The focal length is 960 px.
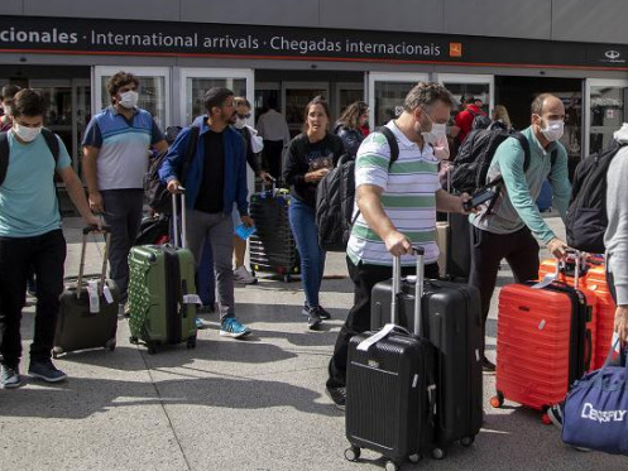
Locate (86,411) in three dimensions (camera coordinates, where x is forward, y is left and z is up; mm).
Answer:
(5495, 1286, -995)

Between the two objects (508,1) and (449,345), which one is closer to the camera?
(449,345)

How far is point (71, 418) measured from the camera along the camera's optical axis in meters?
5.36

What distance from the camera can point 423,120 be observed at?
4.88 metres

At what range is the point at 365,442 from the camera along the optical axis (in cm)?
448

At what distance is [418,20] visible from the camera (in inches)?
608

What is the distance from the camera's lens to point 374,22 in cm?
1514

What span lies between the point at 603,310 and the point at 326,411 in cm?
166

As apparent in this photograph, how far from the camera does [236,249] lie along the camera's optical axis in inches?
384

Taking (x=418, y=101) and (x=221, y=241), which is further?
(x=221, y=241)

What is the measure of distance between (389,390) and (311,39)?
1117cm

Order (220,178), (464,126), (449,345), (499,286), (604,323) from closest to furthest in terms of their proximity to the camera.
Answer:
1. (449,345)
2. (604,323)
3. (220,178)
4. (499,286)
5. (464,126)

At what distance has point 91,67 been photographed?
13.7 m

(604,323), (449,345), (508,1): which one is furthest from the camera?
(508,1)

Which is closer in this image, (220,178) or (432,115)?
(432,115)

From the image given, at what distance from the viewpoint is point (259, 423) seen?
5.26 meters

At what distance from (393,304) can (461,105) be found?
1130 cm

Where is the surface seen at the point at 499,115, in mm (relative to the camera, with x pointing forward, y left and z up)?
(13907, -2718, 1757)

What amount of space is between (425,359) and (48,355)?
279 cm

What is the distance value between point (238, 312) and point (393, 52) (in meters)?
8.28

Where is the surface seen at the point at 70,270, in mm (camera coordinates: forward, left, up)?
(10103, 2534, -368)

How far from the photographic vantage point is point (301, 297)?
8.81 metres

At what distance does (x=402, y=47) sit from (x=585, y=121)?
391cm
